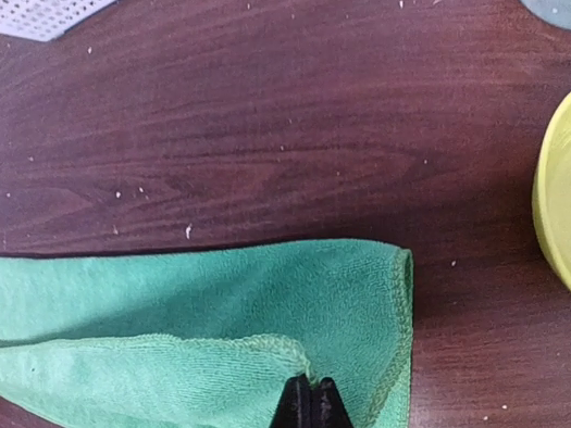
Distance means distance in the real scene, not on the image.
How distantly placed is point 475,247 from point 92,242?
9.76 inches

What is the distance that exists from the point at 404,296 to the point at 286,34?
6.84 inches

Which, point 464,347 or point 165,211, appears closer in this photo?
point 464,347

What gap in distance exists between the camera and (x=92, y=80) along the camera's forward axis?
271mm

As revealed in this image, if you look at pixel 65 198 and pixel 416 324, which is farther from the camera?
pixel 65 198

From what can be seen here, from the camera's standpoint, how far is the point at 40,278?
253 mm

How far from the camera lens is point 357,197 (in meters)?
0.19

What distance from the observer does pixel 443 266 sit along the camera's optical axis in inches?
6.84

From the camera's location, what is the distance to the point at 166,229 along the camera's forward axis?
0.23 m

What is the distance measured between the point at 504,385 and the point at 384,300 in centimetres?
8.5

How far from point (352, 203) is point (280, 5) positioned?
0.15 m

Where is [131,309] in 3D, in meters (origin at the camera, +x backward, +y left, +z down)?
(-0.219, 0.100, 0.062)

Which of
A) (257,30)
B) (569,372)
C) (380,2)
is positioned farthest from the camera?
(257,30)

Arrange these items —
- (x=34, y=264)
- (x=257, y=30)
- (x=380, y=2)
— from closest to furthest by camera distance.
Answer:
(x=380, y=2) → (x=257, y=30) → (x=34, y=264)

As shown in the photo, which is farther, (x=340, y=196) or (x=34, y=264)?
(x=34, y=264)

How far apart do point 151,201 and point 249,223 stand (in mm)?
72

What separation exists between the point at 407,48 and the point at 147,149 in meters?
0.18

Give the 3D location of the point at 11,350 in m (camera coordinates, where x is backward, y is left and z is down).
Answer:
(-0.251, 0.244, 0.123)

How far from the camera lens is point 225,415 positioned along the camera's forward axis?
0.557ft

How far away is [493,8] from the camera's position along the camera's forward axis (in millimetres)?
180

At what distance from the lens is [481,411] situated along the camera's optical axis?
0.511ft

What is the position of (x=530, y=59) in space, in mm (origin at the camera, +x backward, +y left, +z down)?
(-170, -144, -90)

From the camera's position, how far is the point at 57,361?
0.751ft
